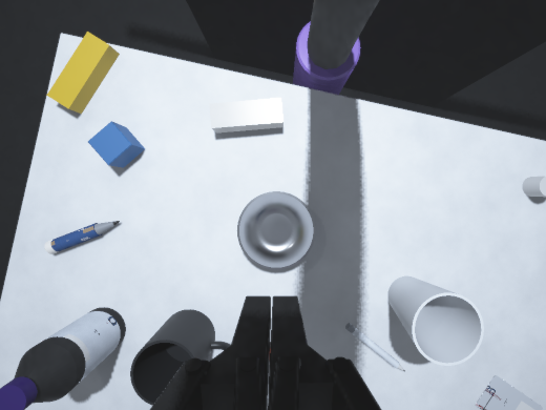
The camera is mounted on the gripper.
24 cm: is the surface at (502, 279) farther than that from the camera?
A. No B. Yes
B. Yes
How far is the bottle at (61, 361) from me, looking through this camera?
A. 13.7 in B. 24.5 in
A. 13.7 in
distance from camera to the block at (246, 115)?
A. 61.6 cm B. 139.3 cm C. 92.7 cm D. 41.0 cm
D. 41.0 cm
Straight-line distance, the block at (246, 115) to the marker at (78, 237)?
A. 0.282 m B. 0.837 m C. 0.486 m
A. 0.282 m
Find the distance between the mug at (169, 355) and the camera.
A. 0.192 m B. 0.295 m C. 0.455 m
C. 0.455 m
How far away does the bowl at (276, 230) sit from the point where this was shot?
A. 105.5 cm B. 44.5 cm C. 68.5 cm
B. 44.5 cm
